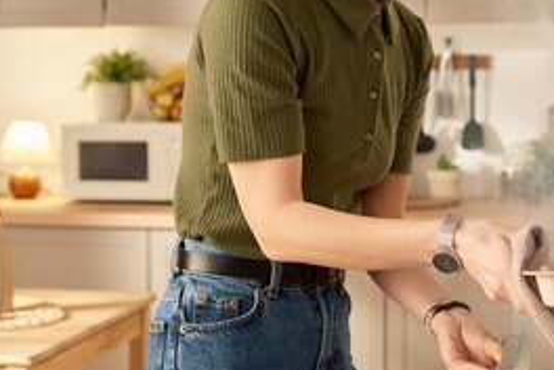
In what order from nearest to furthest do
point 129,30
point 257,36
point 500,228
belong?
point 500,228 < point 257,36 < point 129,30

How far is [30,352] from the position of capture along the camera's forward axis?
2664 millimetres

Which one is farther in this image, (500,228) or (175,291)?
(175,291)

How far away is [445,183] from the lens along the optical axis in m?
4.35

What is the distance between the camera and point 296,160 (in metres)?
1.63

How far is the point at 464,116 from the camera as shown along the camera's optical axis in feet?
15.0

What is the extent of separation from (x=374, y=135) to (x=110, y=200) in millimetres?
2708

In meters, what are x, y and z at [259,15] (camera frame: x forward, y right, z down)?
(1.64, -0.02, -0.19)

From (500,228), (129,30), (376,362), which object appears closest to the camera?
(500,228)

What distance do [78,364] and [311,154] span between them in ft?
4.17

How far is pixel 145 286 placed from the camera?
165 inches

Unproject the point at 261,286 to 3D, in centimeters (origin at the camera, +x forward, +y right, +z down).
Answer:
(173, -2, 12)

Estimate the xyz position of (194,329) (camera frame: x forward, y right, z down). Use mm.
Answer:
(1724, -99, 172)

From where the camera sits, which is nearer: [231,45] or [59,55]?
[231,45]

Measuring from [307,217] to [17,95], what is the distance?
3.45m

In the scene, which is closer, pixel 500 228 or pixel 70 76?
pixel 500 228

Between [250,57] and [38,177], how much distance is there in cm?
312

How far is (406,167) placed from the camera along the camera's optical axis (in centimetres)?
200

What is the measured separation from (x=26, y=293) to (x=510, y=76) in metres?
1.91

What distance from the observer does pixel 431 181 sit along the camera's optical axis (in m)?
4.38

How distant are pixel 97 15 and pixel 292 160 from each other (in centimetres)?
294

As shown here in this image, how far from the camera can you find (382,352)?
158 inches

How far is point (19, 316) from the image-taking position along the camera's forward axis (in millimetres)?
2995
